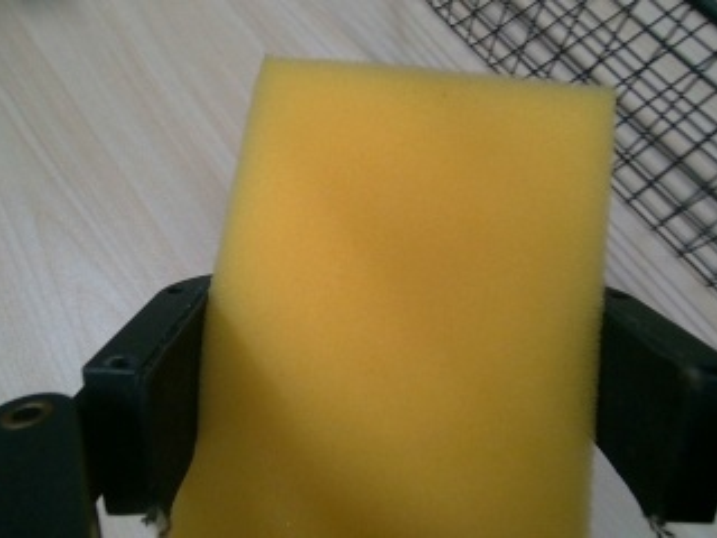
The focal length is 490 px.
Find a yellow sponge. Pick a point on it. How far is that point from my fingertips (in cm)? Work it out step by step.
Where the fingertips would meet: at (377, 306), depth ≈ 11.2 cm
Yellow sponge: at (404, 314), depth ≈ 8.2 cm
Forward = object depth − fingertip depth = 8.2 − 11.2 = -3.0 cm
Right of the fingertips ≈ 0.2 cm
Down from the fingertips ≈ -0.1 cm
Total distance = √(forward² + right² + down²) = √((-3.0)² + 0.2² + (-0.1)²) = 3.0 cm
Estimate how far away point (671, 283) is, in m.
0.174
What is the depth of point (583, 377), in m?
0.082
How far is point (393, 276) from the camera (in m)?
0.083
